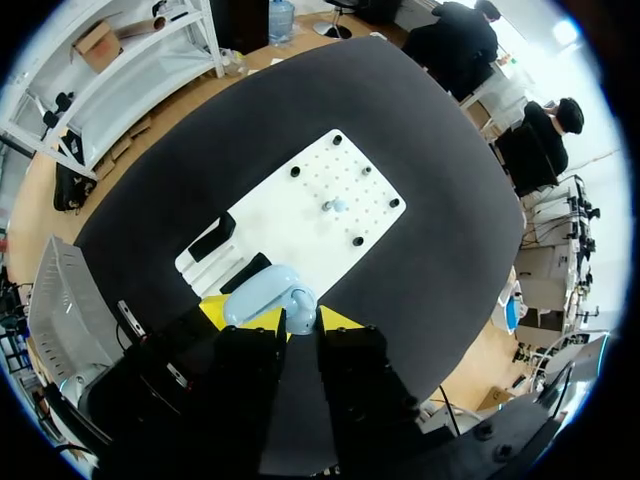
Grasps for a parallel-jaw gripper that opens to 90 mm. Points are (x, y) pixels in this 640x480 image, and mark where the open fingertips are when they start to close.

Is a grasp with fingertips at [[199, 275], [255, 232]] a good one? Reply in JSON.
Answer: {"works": false, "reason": "slips"}

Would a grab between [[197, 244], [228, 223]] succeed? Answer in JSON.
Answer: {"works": false, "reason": "too_narrow"}

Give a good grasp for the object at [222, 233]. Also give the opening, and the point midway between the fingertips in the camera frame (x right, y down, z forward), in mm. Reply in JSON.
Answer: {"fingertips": [[205, 226], [226, 252]], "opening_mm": 43, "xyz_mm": [-111, 8, 239]}

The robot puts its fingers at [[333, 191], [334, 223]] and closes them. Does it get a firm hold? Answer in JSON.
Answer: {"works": true}

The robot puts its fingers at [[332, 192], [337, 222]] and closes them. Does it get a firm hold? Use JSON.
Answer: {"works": true}

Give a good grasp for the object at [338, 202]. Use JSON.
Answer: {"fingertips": [[333, 194], [337, 220]]}

